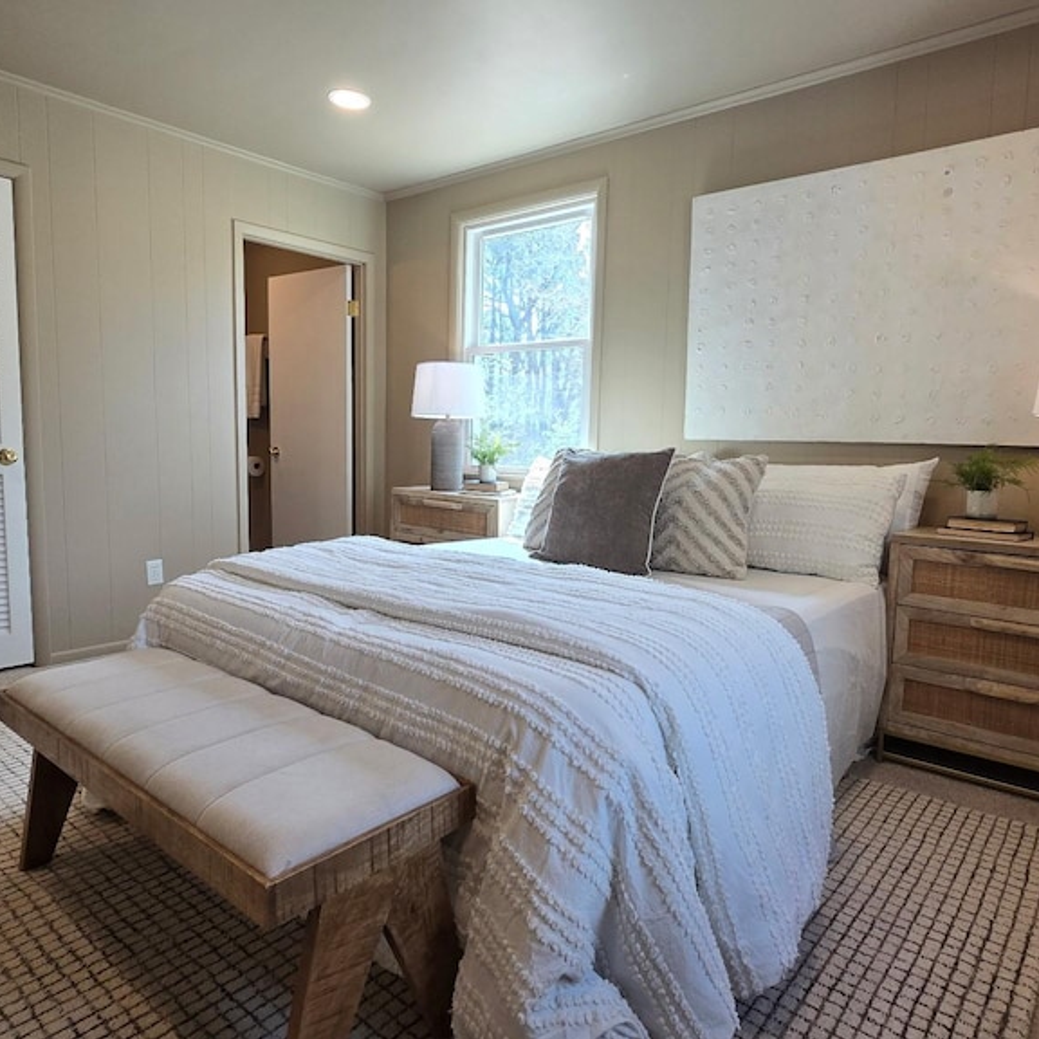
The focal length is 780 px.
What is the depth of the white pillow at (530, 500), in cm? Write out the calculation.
Opposite edges: (543, 456), (512, 540)
Real span ≈ 37.9 cm
Span in pixels = √((543 − 512)² + (540 − 456)²) = 90 px
Distance = focal length × real span ÷ span in pixels = 780 × 37.9 ÷ 90 = 328.5 cm
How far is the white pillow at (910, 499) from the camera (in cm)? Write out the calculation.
Opposite edges: (913, 462), (913, 528)
Real span ≈ 22.2 cm
Span in pixels = 528 − 462 = 66 px
Distance = focal length × real span ÷ span in pixels = 780 × 22.2 ÷ 66 = 262.4 cm
